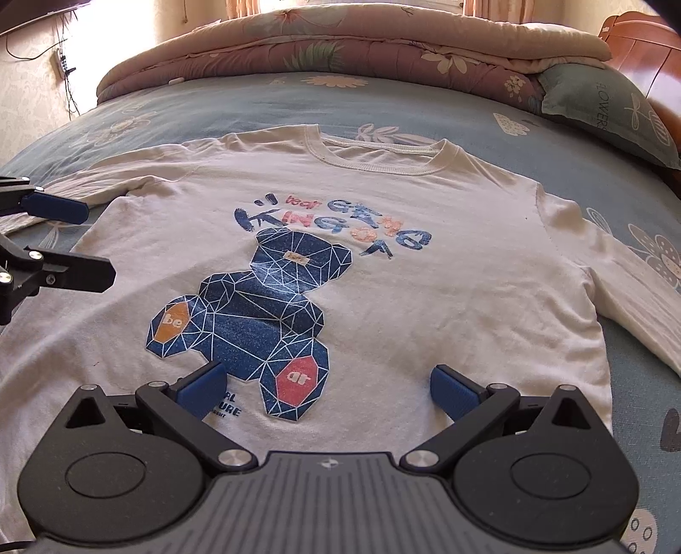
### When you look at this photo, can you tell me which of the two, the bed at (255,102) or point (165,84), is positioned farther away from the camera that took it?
point (165,84)

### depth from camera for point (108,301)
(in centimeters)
~17.3 cm

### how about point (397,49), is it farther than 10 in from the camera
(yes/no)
yes

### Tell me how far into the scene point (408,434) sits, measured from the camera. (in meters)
~0.128 m

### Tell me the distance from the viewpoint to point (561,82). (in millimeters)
~461 mm

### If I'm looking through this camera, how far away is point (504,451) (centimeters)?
~5.4 cm

